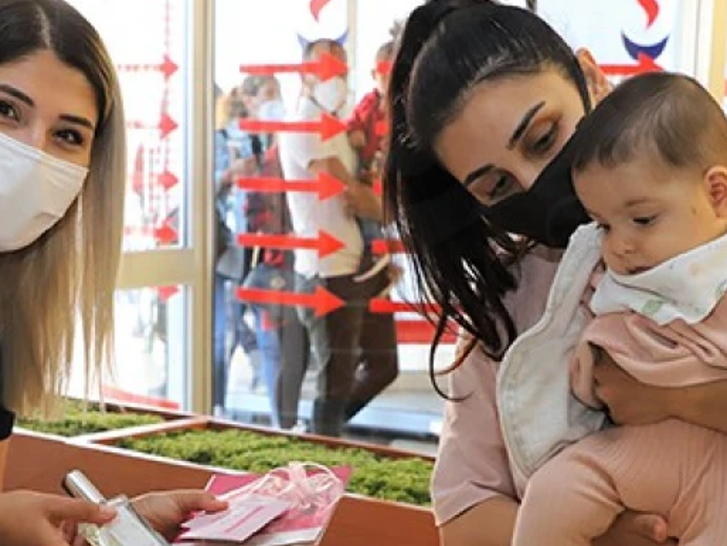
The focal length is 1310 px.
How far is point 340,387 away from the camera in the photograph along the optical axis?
590 centimetres

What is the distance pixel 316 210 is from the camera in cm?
575

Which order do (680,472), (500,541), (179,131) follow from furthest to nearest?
1. (179,131)
2. (500,541)
3. (680,472)

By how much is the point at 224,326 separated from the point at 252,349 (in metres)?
0.19

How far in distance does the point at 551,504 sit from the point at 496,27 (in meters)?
0.54

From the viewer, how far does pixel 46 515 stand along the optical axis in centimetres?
143

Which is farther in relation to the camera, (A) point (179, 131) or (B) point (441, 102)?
(A) point (179, 131)

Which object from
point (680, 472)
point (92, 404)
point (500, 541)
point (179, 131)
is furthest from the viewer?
point (179, 131)

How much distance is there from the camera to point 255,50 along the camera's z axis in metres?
5.74

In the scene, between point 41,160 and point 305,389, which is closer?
point 41,160

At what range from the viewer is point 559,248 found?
1580 mm

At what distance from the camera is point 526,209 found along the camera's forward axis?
149cm

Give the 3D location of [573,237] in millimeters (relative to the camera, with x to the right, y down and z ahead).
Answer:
(215, -36, 1400)

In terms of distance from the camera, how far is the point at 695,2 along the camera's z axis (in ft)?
20.5

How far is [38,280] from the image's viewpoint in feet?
5.57

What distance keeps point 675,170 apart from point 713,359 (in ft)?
0.61

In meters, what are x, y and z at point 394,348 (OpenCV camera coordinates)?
(0.14, 0.33, 5.89)

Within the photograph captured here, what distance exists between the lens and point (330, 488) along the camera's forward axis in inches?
65.9

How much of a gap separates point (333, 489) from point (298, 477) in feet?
0.21

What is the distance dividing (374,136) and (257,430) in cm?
232

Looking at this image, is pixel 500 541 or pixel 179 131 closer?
pixel 500 541

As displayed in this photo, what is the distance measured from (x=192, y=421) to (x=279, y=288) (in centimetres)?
208

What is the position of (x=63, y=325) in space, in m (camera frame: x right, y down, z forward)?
(-0.40, 0.07, 1.73)
